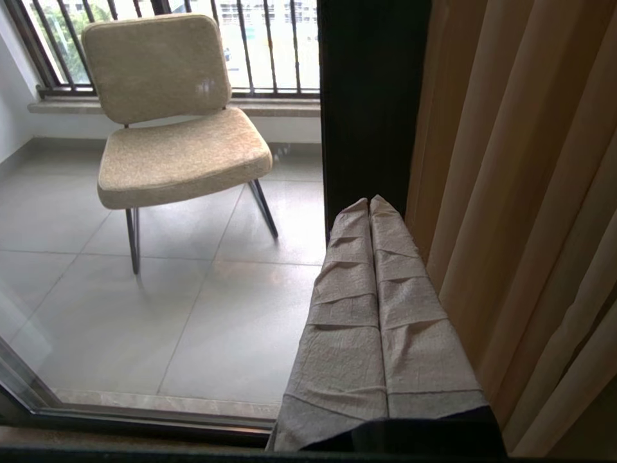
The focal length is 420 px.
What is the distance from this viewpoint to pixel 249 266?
1601mm

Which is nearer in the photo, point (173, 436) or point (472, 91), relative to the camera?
point (472, 91)

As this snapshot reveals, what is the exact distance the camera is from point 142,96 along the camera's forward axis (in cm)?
165.7

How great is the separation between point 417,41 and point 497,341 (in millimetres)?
307

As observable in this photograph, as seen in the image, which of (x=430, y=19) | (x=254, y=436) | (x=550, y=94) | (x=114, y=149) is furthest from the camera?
(x=114, y=149)

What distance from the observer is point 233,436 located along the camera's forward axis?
1.126 m

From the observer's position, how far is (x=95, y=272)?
1644 mm

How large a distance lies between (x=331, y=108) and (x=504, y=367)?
33.1cm

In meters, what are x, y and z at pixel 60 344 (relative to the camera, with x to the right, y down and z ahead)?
(-0.807, 0.371, 1.429)

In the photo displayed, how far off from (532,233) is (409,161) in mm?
184

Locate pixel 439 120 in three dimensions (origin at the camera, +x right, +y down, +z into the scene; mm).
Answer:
(117, -97, 366)

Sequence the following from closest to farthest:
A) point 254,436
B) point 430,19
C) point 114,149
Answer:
point 430,19
point 254,436
point 114,149

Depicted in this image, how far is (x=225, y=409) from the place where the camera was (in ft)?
3.963

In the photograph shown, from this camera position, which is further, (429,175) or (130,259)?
(130,259)

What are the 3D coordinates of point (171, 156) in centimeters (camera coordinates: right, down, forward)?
(-47.6, -26.2, 153.3)

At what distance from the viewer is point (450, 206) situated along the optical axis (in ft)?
1.242

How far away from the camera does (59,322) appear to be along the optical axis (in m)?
1.495

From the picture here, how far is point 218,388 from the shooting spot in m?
1.260

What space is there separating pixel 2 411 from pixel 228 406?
0.574 m

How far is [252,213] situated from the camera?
181.4 centimetres

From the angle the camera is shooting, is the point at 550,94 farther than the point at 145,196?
No

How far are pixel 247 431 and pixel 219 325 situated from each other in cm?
39.7

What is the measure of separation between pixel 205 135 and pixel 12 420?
3.477 feet
